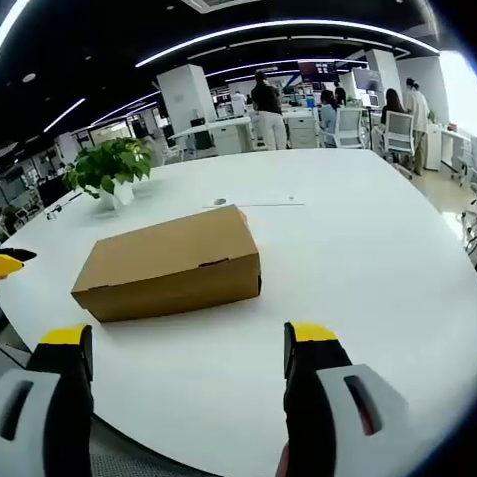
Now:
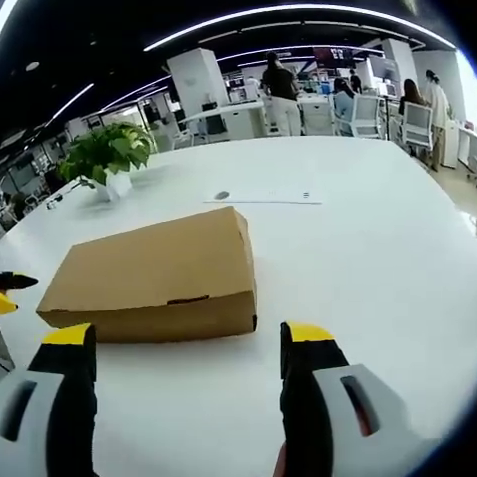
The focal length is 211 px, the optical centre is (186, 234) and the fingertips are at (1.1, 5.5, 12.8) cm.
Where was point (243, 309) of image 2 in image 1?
[250, 272]
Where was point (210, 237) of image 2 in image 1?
[222, 225]
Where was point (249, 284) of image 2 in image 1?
[255, 250]
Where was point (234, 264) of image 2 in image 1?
[241, 239]
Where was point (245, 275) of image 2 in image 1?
[252, 246]
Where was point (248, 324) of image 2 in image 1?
[254, 288]
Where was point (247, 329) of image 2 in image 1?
[252, 294]
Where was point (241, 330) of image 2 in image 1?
[247, 295]
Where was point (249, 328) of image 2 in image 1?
[254, 292]
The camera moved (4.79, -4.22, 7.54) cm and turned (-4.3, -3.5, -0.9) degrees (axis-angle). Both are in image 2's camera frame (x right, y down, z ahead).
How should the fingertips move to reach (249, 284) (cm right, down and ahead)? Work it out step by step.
In image 1: (255, 250)
Lens distortion: small
Corrected for the turn = (255, 250) rotated by (4.3, 3.5, 0.9) degrees = (269, 236)
Shift in y = 236 - 284 = -48 px
Pixels from centre = 236 - 234 = 2 px
Depth = (focal length · move down - pixels from centre · move ahead) / shift = (211 · (-4.22) - 2 · 7.54) / (-48) = (-890.42 - 15.08) / (-48) = -905.5 / (-48) = 18.9 cm
Right of the camera ≈ 5.9 cm
Down from the camera ≈ 4.7 cm
From the fingertips = (right, down, depth) - fingertips = (5.9, 4.7, 18.9) - (1.1, 5.5, 12.8) = (4.8, -0.8, 6.1) cm
If I closed now, would that point be between the fingertips? no
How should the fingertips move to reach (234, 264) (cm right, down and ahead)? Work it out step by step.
In image 1: (241, 239)
Lens distortion: small
Corrected for the turn = (241, 239) rotated by (4.3, 3.5, 0.9) degrees = (255, 224)
Shift in y = 224 - 264 = -40 px
Pixels from centre = 224 - 234 = -10 px
Depth = (focal length · move down - pixels from centre · move ahead) / shift = (211 · (-4.22) - (-10) · 7.54) / (-40) = (-890.42 - (-75.4)) / (-40) = -815.02 / (-40) = 20.4 cm
Right of the camera = (x - centre x) · depth / focal length = (234 - 186) · 20.4 / 211 = 4.6 cm
Down from the camera = (y - centre y) · depth / focal length = (264 - 234) · 20.4 / 211 = 2.9 cm
From the fingertips = (right, down, depth) - fingertips = (4.6, 2.9, 20.4) - (1.1, 5.5, 12.8) = (3.5, -2.6, 7.6) cm
If I closed now, would that point be between the fingertips? no
